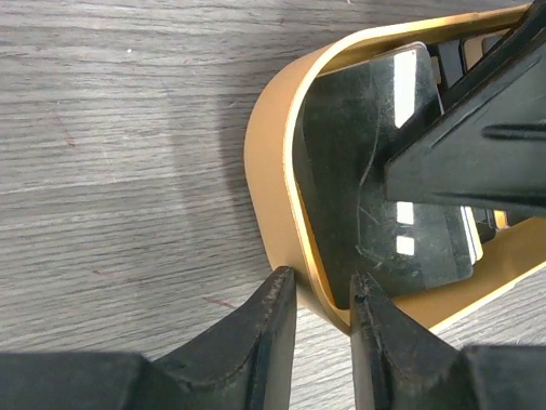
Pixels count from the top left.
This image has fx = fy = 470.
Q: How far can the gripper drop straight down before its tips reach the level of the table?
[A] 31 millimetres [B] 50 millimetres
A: [A] 31 millimetres
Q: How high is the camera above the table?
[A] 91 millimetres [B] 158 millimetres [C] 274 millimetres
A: [B] 158 millimetres
